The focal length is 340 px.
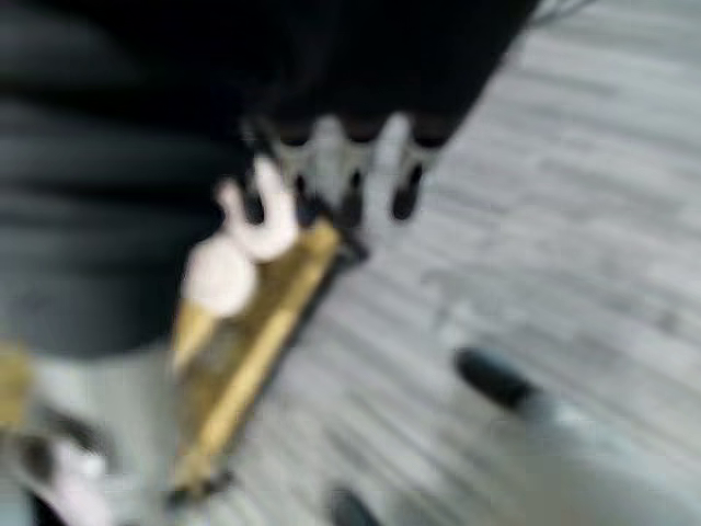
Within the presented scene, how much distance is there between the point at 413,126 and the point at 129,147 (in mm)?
65

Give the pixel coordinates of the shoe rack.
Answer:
[263, 330]

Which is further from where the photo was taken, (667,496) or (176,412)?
(176,412)

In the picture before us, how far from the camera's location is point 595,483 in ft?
0.55

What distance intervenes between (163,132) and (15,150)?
0.144ft

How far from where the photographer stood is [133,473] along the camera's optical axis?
9.87 inches

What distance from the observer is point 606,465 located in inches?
6.77

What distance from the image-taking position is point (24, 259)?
10.0 centimetres

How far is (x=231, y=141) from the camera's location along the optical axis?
70 mm

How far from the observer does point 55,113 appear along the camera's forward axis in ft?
0.24

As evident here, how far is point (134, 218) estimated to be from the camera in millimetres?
95

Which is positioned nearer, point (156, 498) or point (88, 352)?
point (88, 352)

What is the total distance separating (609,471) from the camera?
0.550 ft

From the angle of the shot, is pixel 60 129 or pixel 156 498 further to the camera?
pixel 156 498

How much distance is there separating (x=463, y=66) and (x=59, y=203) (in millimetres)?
99

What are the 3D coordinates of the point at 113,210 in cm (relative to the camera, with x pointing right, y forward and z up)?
(-5.9, 9.2, 1.8)

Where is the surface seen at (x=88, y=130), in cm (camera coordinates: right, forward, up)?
(-5.5, 7.6, 3.3)

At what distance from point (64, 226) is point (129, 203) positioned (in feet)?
0.06
